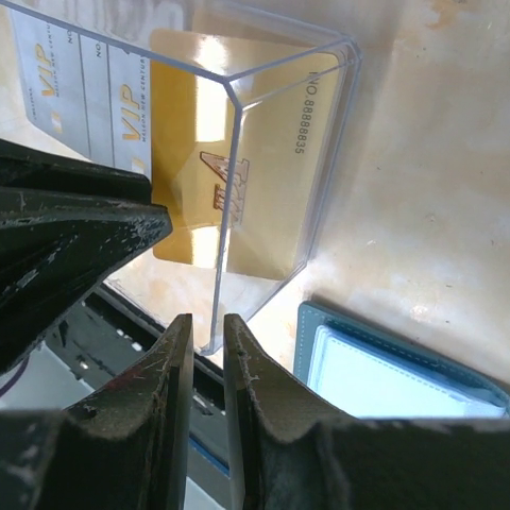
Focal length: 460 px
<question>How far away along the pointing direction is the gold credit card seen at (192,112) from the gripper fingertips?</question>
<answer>That'd be 4.9 cm.</answer>
